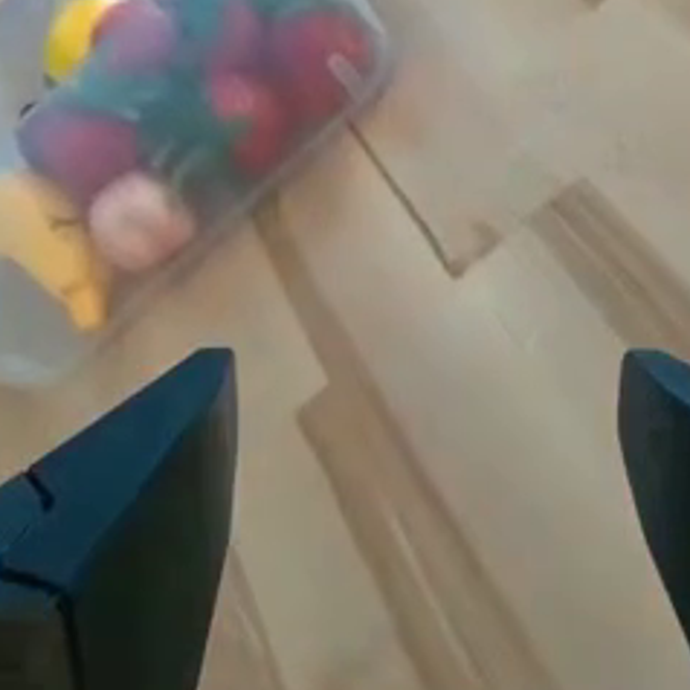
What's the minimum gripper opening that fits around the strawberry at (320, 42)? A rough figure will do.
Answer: About 0.03m across.
